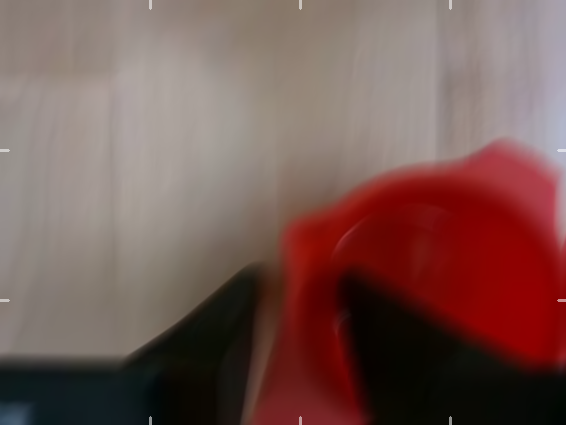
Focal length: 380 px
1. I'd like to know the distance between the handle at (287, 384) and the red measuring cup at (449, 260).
2.3 in
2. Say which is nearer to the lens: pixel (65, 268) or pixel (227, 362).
Pixel (227, 362)
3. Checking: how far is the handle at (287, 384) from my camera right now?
4.3 in
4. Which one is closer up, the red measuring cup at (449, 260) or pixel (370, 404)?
Pixel (370, 404)
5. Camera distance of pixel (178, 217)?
4.5 in
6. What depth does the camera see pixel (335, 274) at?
4.4 in
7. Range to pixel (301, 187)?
4.6 in
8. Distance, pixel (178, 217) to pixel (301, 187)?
1.5 in
